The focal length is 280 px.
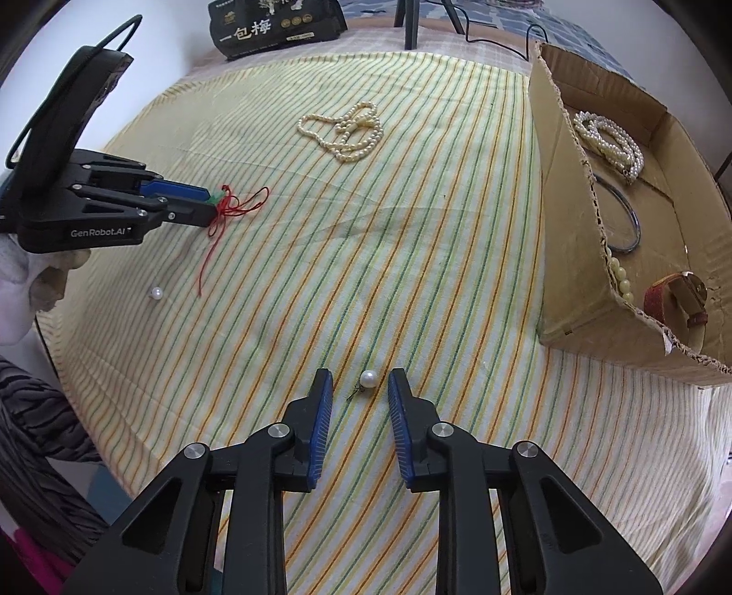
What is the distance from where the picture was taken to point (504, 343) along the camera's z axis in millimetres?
117

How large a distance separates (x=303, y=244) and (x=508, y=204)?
120mm

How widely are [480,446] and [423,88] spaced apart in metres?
0.27

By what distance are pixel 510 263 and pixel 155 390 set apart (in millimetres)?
219

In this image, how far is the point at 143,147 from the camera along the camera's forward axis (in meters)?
0.25

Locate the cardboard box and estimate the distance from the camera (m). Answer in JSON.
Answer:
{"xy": [562, 239], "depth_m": 0.100}

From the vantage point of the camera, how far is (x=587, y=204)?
0.236ft

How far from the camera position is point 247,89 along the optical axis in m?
0.25

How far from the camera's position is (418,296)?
0.431 feet

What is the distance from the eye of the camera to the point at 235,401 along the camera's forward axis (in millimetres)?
128

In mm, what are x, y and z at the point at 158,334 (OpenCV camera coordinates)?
(-132, 20, 150)

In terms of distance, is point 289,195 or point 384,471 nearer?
point 384,471

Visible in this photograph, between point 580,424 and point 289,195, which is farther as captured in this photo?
point 289,195

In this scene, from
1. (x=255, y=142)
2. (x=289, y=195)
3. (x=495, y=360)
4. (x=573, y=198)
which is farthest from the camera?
(x=255, y=142)

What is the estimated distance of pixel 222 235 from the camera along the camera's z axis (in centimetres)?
16.6

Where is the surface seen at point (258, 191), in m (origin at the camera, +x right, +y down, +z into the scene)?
(-0.069, -0.077, 0.172)

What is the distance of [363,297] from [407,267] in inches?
1.05

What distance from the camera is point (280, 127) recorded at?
0.643ft

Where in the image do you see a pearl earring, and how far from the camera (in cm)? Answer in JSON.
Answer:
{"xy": [368, 380], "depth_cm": 12.1}
